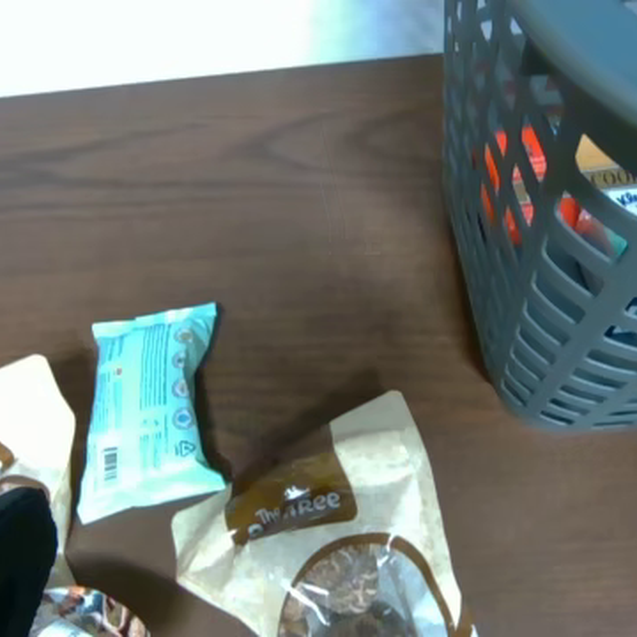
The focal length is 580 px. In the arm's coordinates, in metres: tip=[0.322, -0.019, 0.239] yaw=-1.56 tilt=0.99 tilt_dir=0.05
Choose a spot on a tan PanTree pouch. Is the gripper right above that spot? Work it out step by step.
Tan PanTree pouch: at (314, 554)
Going straight down, the gripper lands at: (342, 610)
Error right in the picture ≈ -0.014 m
Error up in the picture ≈ 0.025 m
Picture right, in the arm's axes = (cos(yaw), sin(yaw)) = (cos(-1.56), sin(-1.56)) = (0.011, -1.000)
Picture up, in the arm's axes = (-sin(yaw), cos(yaw)) = (1.000, 0.011)
Move = error right × picture right + error up × picture up = -0.014 × (0.011, -1.000) + 0.025 × (1.000, 0.011) = (0.025, 0.014) m
Goal = tip + move = (0.322, -0.019) + (0.025, 0.014) = (0.347, -0.005) m
Length of the move = √(0.025² + 0.014²) = 0.029 m
Lined up (within 0.02 m)? 0.029 ≥ 0.02, so no
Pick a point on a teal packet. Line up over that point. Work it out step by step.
Teal packet: at (149, 469)
Going straight down, the gripper lands at: (342, 610)
Error right in the picture ≈ -0.109 m
Error up in the picture ≈ 0.071 m
Picture right, in the arm's axes = (cos(yaw), sin(yaw)) = (cos(-1.56), sin(-1.56)) = (0.011, -1.000)
Picture up, in the arm's axes = (-sin(yaw), cos(yaw)) = (1.000, 0.011)
Move = error right × picture right + error up × picture up = -0.109 × (0.011, -1.000) + 0.071 × (1.000, 0.011) = (0.070, 0.110) m
Goal = tip + move = (0.322, -0.019) + (0.070, 0.110) = (0.392, 0.091) m
Length of the move = √(0.070² + 0.110²) = 0.130 m
Already lined up (within 0.02 m)? 0.130 ≥ 0.02, so no
